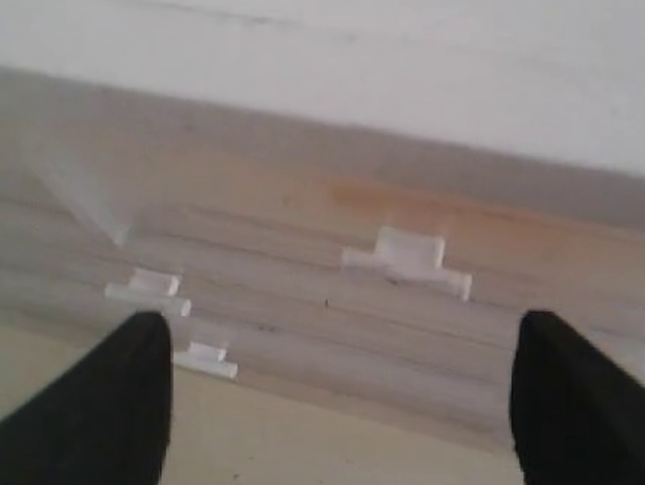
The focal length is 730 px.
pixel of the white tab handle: 408,258
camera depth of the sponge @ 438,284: No sponge visible.
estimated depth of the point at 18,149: 0.181 m.
